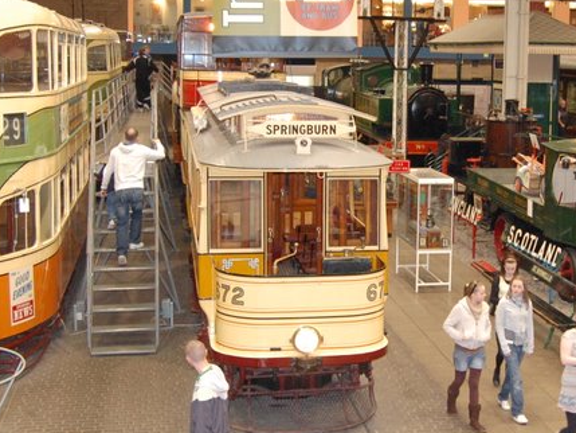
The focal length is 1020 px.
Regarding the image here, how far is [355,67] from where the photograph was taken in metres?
33.5

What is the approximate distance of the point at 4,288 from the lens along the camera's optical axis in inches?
502

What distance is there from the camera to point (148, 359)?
13.7 meters

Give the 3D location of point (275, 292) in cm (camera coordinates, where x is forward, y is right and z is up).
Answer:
(1043, -11, -76)

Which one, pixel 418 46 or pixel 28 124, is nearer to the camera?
pixel 28 124

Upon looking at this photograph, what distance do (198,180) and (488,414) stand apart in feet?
15.7

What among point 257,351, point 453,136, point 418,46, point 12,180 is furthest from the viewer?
point 453,136

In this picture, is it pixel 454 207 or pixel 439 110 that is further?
pixel 439 110

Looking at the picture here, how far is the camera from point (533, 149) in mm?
20613

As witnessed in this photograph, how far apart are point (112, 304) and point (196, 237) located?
4331 millimetres

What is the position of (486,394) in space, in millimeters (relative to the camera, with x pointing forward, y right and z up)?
(12069, 2374, -2124)

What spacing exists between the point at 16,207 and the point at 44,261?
1020mm

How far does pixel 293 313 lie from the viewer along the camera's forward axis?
1046cm

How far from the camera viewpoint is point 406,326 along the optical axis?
49.4ft

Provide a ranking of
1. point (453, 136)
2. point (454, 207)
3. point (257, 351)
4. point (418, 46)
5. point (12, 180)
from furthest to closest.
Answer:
point (453, 136)
point (418, 46)
point (454, 207)
point (12, 180)
point (257, 351)

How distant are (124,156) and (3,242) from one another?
2746 mm

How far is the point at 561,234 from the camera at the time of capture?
50.9 feet

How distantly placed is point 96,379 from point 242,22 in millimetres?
4721

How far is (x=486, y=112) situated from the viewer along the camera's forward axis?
30450 millimetres

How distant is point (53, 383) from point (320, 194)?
13.1 ft

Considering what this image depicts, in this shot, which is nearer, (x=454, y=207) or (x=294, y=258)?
(x=294, y=258)

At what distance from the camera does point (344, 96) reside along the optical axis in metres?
33.7

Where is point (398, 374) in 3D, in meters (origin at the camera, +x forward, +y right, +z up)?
(12.95, 1.41, -2.00)
